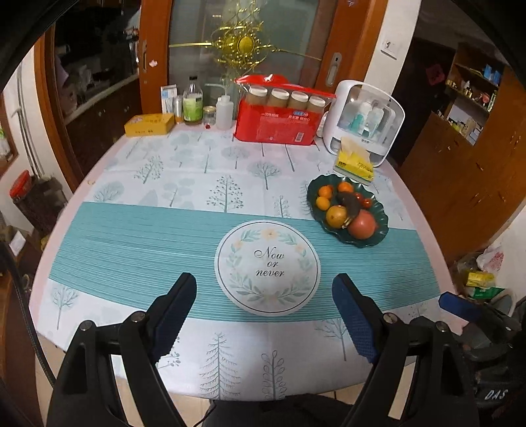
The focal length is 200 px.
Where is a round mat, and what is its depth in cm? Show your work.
Pixel: (267, 267)
Opposite edges: (214, 268), (320, 268)
Size in pixels = 320 - 214 = 106 px
Actual size ≈ 20.5 cm
Depth = focal length * actual size / size in pixels = 200 * 20.5 / 106 = 38.7 cm
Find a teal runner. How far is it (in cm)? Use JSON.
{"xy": [131, 243], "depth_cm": 34.8}
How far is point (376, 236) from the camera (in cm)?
44.3
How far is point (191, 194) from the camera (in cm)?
45.4
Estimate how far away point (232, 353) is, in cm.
26.4
